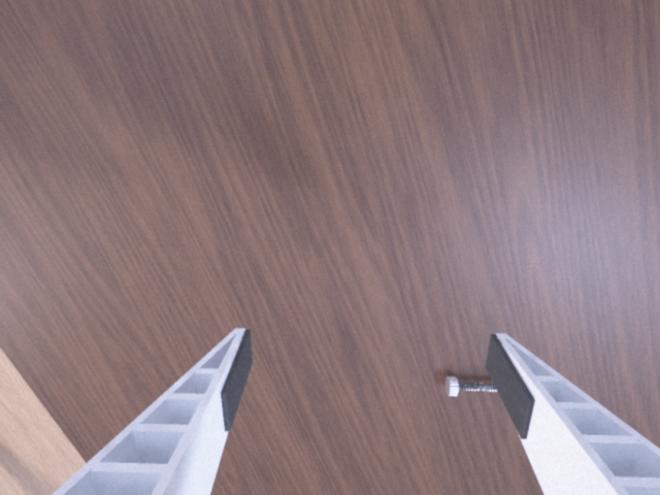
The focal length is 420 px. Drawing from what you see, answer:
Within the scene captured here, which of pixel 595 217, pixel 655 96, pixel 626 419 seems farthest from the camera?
pixel 626 419

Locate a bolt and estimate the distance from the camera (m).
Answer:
[455, 386], 0.260 m

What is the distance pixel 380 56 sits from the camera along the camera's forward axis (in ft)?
0.667

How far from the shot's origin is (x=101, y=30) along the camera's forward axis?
0.665ft

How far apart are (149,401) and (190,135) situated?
0.593 feet

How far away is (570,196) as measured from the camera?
22.5 centimetres

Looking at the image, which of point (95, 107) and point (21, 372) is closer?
point (95, 107)

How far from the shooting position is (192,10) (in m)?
0.199

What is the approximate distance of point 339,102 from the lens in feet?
0.694

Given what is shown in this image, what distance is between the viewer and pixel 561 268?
24.1cm

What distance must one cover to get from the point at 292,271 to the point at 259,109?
91 mm

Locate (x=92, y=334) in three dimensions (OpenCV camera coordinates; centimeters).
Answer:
(-14.9, 5.5, 26.7)

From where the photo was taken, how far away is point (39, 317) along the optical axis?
0.263 m

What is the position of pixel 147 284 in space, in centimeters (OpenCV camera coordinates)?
(-10.8, 2.2, 25.2)

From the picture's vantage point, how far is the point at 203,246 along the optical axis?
242 mm

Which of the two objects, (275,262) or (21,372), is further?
(21,372)

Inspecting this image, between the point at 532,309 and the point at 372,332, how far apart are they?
9.5 centimetres

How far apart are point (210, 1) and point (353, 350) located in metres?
0.203
